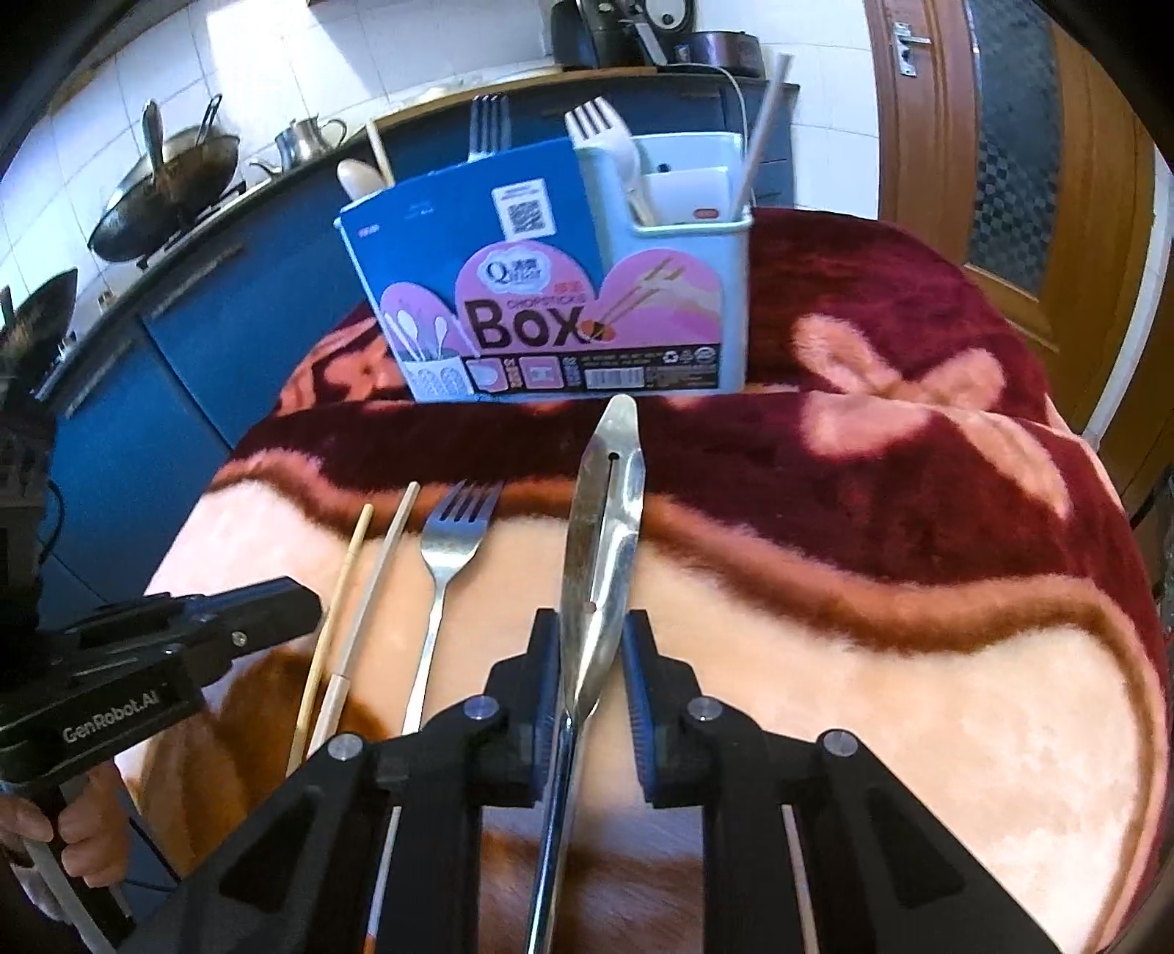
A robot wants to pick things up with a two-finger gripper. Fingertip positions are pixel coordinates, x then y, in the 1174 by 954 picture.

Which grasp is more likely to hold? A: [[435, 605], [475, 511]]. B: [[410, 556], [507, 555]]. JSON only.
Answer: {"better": "B", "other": "slips"}

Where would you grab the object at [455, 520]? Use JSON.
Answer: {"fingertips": [[406, 551], [516, 546]]}

